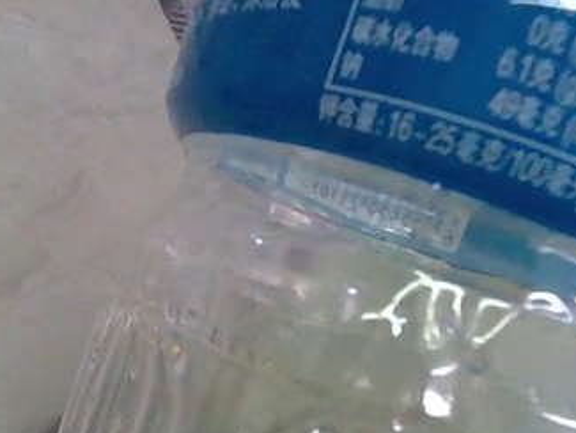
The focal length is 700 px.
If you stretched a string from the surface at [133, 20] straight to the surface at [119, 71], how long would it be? I get 0.093 metres.
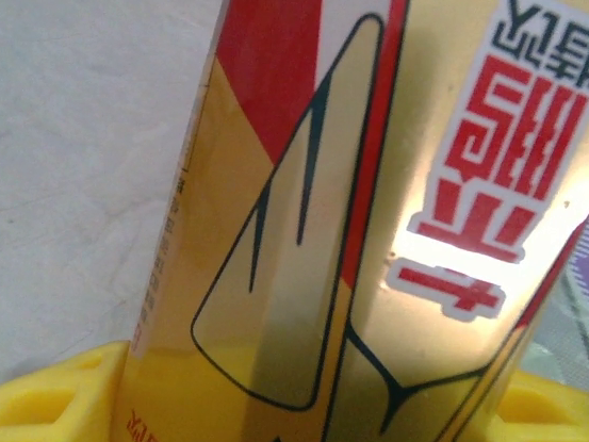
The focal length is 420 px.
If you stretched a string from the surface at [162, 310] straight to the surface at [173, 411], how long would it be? I get 0.015 metres.
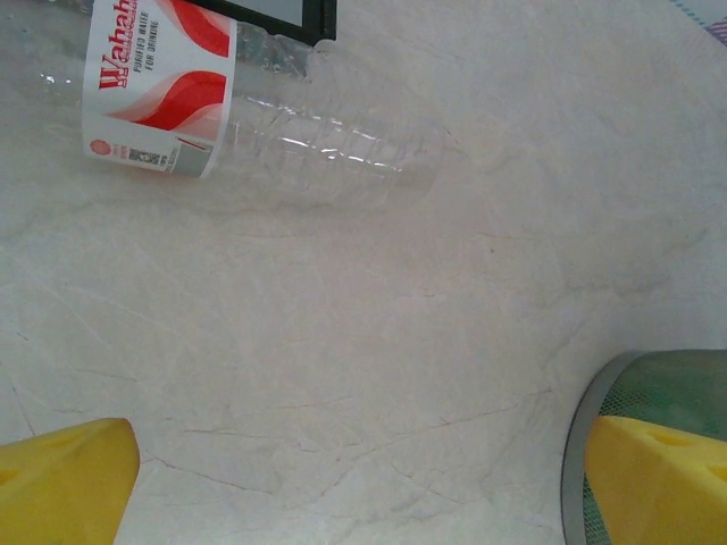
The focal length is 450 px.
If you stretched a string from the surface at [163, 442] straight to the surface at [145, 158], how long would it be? I get 0.125 metres.
